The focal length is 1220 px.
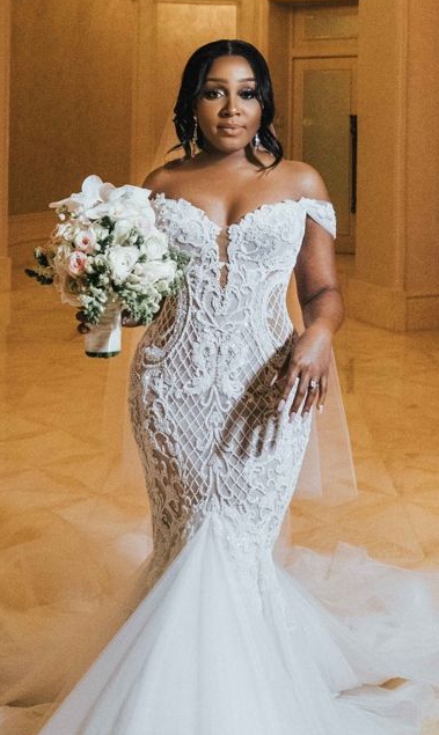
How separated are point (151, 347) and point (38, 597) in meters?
1.44

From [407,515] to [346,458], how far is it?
5.60ft

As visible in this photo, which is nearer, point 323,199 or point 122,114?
point 323,199

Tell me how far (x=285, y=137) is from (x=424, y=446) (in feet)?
33.3

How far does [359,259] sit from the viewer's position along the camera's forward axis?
11103mm

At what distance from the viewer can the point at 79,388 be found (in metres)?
7.84

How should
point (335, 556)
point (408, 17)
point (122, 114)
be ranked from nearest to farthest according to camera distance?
point (335, 556) → point (408, 17) → point (122, 114)

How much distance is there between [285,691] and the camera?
96.1 inches

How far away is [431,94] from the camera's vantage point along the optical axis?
10259mm

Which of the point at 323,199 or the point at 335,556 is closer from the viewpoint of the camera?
the point at 323,199

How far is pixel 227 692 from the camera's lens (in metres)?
2.28

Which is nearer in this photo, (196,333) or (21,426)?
(196,333)

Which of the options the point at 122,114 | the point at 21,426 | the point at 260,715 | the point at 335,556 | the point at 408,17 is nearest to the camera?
the point at 260,715

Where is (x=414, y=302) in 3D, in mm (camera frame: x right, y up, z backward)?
(1624, 539, -10288)

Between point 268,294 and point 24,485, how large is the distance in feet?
9.97

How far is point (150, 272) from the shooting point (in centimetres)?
241

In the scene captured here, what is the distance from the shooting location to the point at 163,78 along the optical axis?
49.6ft

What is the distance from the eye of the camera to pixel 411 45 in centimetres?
1014

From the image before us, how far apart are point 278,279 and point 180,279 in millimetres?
233

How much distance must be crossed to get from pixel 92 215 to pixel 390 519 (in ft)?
9.67

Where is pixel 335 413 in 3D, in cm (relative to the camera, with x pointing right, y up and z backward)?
(33, -13, -346)

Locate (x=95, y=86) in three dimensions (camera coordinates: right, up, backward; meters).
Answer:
(-1.48, 3.34, -14.65)

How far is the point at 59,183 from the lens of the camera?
14391mm
